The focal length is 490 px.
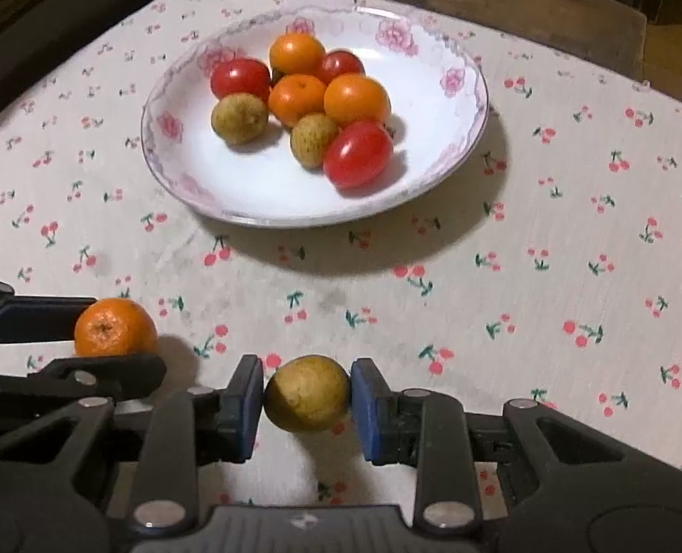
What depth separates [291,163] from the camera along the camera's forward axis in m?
0.255

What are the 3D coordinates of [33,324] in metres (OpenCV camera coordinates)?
(-0.117, 0.020, 0.162)

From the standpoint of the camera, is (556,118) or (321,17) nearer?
(556,118)

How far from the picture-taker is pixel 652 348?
18.9 centimetres

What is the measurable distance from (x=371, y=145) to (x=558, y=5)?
29.7cm

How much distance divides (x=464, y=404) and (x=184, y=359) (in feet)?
0.397

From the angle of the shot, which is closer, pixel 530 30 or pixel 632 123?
pixel 632 123

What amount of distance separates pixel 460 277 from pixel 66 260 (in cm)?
20.6

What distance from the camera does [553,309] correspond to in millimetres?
205

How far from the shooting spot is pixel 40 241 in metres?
0.249

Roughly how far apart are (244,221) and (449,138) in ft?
0.369

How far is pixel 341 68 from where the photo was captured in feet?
0.846

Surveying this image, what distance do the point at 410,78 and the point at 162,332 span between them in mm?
201

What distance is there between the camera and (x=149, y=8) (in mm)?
383

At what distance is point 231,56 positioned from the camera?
28.9 centimetres

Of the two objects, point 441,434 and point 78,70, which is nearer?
point 441,434

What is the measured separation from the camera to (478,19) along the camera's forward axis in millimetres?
354

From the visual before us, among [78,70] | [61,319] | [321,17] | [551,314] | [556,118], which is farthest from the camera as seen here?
[78,70]

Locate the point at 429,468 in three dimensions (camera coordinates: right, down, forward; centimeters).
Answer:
(1.4, 3.0, 7.2)

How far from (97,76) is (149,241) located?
7.34 inches

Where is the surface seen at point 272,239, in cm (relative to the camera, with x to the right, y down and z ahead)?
(-3.3, -1.8, 23.7)

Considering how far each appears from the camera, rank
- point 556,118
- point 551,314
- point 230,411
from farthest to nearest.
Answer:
point 556,118 > point 551,314 > point 230,411

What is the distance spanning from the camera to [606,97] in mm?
265
